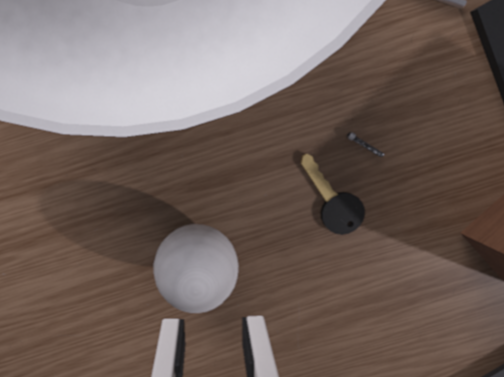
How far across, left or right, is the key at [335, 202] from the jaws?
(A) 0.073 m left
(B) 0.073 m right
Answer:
B
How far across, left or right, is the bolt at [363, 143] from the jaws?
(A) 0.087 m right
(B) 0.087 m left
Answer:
A
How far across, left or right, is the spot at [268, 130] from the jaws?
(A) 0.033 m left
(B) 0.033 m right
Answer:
B
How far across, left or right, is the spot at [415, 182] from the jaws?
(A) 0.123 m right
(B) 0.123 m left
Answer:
A
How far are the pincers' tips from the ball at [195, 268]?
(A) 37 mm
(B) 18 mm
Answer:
A
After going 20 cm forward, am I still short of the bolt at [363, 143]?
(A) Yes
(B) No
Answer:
B
